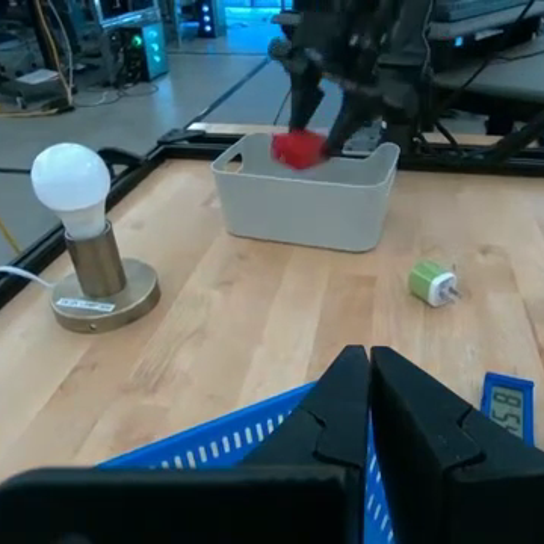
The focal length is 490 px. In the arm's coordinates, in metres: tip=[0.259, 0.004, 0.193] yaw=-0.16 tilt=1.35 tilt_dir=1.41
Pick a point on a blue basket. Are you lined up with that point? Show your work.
Blue basket: pixel (210, 446)
Spot straight below the gripper: below the image
Gap right in the image ~ -0.075 m
Gap up in the image ~ 0.104 m
Image right, in the arm's axes = (cos(yaw), sin(yaw)) = (cos(-0.16), sin(-0.16)) = (0.987, -0.159)
Image up, in the arm's axes = (-sin(yaw), cos(yaw)) = (0.159, 0.987)
Move = gap right * image right + gap up * image up = -0.075 * (0.987, -0.159) + 0.104 * (0.159, 0.987) = (-0.057, 0.115) m
Target = tip + move = (0.259, 0.004) + (-0.057, 0.115) = (0.202, 0.119) m
Length of the move = sqrt((-0.057)**2 + 0.115**2) = 0.128 m
Lined up (within 0.02 m)? 0.128 >= 0.02, so no
